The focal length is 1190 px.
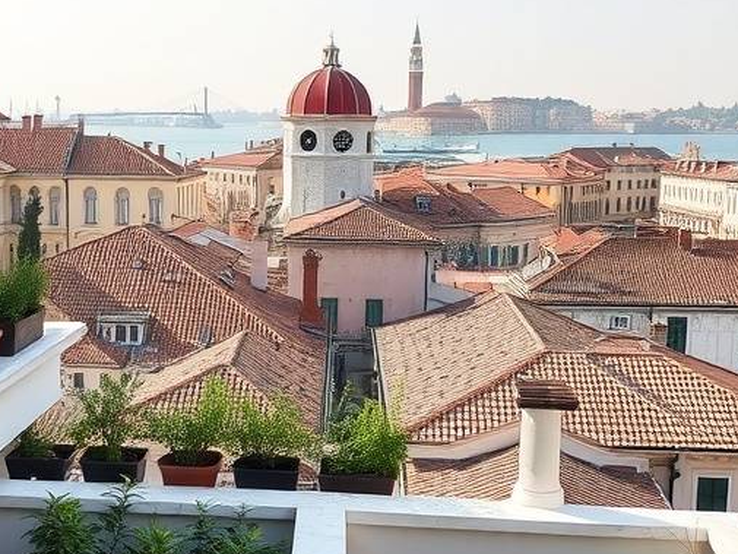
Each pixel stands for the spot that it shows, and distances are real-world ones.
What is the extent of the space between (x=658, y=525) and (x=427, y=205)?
60129 mm

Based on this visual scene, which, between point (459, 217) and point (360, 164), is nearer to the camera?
point (360, 164)

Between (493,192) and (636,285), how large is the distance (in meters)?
34.5

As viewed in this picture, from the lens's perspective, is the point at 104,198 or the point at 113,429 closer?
the point at 113,429

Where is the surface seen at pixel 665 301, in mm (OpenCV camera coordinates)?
(10085, 864, 41974)

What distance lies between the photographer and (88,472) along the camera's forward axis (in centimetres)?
742

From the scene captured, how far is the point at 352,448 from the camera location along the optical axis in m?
7.17

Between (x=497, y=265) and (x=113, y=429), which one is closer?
(x=113, y=429)

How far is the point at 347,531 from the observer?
6320mm

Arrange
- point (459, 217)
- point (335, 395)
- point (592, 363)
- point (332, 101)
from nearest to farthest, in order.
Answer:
point (592, 363)
point (335, 395)
point (332, 101)
point (459, 217)

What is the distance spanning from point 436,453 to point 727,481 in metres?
6.13

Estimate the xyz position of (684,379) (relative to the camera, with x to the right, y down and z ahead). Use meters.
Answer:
(5.90, 1.93, 23.10)

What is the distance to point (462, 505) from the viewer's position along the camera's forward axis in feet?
21.6

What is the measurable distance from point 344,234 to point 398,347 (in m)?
12.5

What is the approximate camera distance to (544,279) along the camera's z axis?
142 feet

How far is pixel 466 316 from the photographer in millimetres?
30462

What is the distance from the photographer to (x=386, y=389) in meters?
27.5

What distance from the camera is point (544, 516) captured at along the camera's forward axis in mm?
6356

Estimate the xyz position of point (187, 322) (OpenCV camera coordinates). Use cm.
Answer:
(-492, 123, 3196)

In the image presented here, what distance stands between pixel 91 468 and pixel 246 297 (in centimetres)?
2683

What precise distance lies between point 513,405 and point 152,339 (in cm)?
1366

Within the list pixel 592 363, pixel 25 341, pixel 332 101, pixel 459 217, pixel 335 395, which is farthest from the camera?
pixel 459 217

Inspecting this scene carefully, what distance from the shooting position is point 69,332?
8.47 m
